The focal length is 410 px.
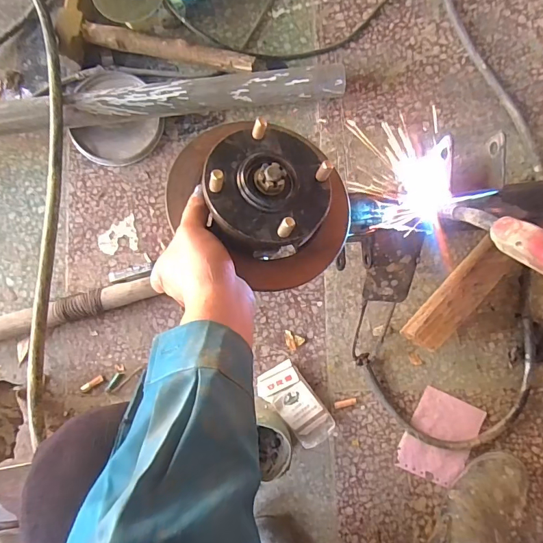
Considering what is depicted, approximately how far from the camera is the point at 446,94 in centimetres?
66.7

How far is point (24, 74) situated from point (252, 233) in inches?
21.89

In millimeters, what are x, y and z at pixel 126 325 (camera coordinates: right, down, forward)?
(-227, 85, 629)

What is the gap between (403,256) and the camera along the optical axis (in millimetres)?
532

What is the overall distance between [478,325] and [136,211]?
56.2 cm

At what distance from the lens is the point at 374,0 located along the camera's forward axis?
0.68m

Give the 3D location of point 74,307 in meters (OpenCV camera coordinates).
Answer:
(-0.292, 0.053, 0.596)

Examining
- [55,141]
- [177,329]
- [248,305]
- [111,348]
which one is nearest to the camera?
[177,329]

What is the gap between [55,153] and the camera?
0.56 m

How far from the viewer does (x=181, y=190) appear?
17.20 inches

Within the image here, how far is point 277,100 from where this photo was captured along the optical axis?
63.2cm

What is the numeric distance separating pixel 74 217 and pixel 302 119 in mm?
398

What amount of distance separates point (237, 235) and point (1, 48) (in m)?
0.59

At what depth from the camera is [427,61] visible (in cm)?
67.3

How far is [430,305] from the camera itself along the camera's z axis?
23.11 inches

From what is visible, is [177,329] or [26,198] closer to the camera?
[177,329]

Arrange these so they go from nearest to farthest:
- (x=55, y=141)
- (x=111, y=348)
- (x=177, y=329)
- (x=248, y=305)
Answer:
(x=177, y=329) < (x=248, y=305) < (x=55, y=141) < (x=111, y=348)

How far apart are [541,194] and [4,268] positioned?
0.79 m

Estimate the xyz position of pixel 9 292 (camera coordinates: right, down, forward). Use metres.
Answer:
(-0.414, 0.033, 0.635)

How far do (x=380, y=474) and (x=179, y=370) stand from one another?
0.45m

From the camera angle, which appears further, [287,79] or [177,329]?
[287,79]

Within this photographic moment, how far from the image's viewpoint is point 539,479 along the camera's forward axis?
0.60 metres

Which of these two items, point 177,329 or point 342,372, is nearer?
point 177,329
